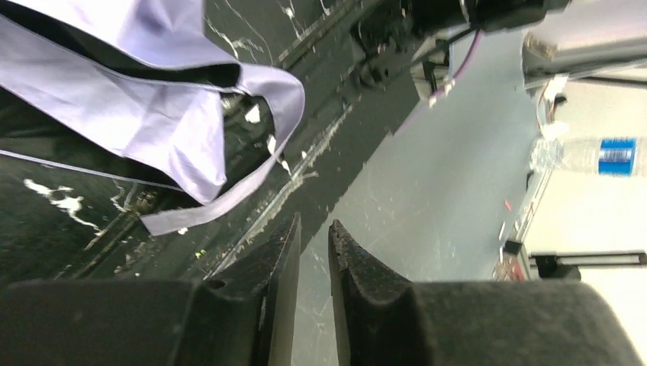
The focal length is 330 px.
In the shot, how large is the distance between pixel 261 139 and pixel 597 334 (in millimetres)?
235

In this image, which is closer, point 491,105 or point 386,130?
point 386,130

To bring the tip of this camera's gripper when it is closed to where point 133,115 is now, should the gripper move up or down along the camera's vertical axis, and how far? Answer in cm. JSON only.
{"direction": "up", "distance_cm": 5.5}

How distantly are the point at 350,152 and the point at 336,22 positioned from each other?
11.4 cm

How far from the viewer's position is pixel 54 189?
0.171m

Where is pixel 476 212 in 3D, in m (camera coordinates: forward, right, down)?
(0.506, 0.245, 0.040)

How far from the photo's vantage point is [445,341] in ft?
0.099

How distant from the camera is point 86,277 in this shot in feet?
0.609

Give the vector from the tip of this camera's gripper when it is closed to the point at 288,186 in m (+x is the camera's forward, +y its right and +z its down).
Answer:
(0.120, -0.021, -0.018)

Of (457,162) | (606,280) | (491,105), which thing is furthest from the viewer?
(606,280)

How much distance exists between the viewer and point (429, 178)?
407 mm

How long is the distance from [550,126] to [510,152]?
165mm

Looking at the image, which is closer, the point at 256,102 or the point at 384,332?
the point at 384,332

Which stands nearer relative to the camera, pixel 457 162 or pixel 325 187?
pixel 325 187

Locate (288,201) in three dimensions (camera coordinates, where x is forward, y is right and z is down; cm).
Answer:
(27.0, -2.4, 1.3)

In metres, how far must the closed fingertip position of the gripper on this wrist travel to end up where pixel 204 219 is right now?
0.107

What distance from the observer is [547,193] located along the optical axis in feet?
2.446

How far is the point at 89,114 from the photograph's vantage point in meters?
0.165

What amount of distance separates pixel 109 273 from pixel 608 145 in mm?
707

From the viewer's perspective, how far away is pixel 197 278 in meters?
0.229

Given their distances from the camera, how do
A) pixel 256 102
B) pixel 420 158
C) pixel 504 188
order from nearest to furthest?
pixel 256 102 < pixel 420 158 < pixel 504 188

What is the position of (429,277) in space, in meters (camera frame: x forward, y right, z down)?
(0.433, 0.147, 0.121)

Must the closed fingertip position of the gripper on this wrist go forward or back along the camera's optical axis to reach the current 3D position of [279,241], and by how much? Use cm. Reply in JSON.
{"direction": "back", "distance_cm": 3.7}

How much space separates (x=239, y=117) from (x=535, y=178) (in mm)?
656

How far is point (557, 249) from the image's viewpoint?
5.793ft

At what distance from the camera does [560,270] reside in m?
1.673

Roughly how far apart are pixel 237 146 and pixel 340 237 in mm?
145
